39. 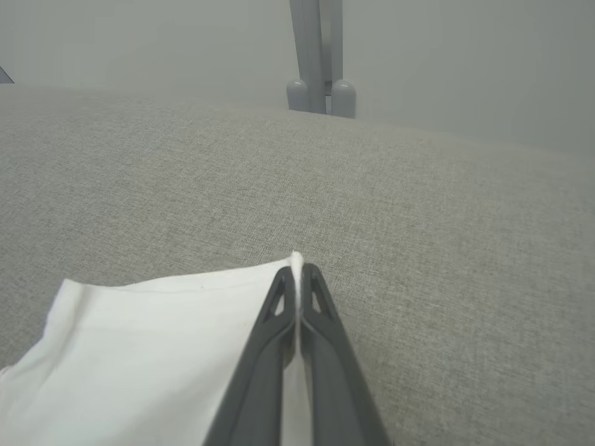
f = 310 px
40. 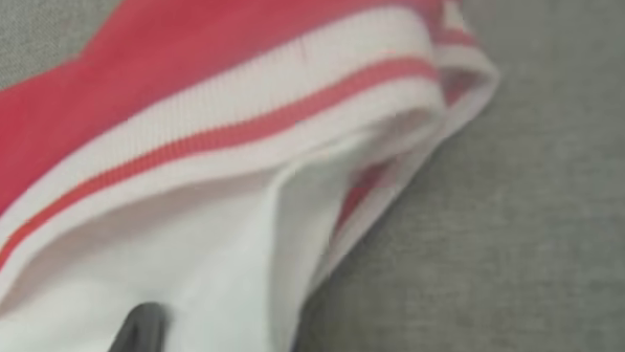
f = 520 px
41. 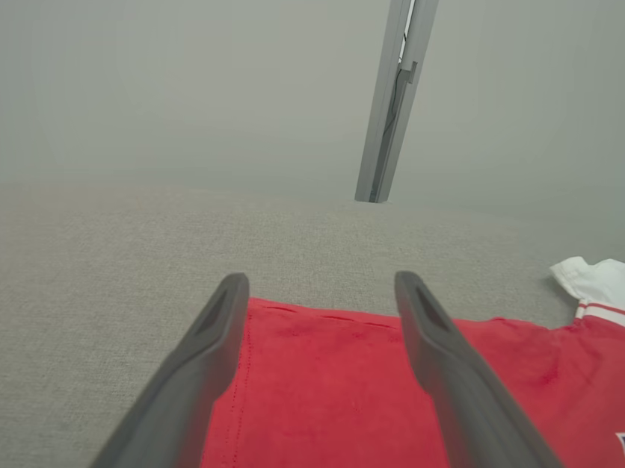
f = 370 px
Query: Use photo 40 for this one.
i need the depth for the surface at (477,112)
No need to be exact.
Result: 0.09 metres
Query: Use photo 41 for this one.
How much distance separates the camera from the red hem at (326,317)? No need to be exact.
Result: 0.24 metres
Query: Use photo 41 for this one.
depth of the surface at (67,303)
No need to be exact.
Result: 0.23 metres
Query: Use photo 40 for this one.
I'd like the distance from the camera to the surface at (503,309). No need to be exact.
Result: 0.07 metres
